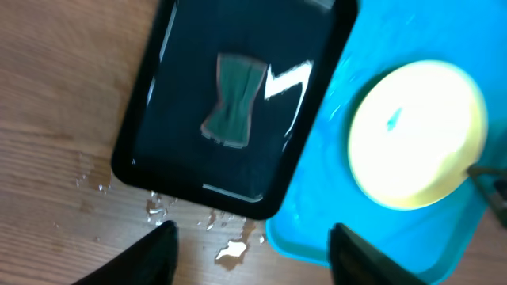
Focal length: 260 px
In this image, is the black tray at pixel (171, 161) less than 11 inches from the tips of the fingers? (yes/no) Yes
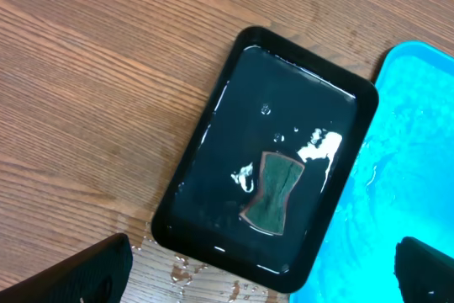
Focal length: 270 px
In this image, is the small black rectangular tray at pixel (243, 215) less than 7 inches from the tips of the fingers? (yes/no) No
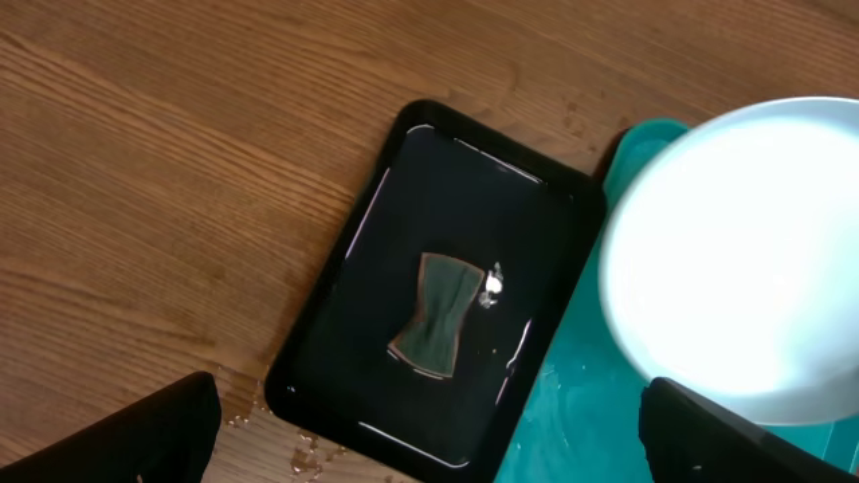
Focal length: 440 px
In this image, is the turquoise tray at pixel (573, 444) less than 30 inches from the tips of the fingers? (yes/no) Yes
